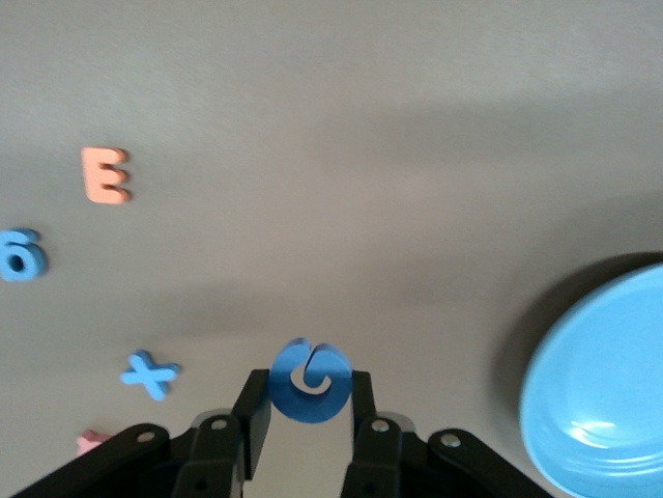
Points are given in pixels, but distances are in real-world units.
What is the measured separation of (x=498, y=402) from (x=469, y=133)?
0.195 m

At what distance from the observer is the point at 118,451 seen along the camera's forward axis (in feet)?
0.334

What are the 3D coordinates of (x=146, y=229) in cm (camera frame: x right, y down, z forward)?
(-11.7, -1.5, 24.9)

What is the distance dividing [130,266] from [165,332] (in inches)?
2.00

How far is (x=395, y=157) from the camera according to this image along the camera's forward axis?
0.238 metres

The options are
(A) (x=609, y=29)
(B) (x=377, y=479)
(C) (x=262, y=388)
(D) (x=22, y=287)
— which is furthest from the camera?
(D) (x=22, y=287)

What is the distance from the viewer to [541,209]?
25.0 cm

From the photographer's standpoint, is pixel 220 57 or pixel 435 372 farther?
pixel 435 372

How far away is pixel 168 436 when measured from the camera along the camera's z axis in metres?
0.113

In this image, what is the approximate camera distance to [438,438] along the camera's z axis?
0.110m

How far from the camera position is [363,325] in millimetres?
273

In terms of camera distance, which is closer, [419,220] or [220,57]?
[220,57]

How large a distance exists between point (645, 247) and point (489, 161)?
124 mm

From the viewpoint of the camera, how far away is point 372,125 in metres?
0.232

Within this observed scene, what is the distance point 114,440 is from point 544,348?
9.52 inches

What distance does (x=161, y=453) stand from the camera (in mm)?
107

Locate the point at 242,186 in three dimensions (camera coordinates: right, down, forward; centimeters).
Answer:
(-5.5, -4.0, 24.2)

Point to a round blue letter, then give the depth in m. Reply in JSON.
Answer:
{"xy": [309, 382], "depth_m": 0.149}
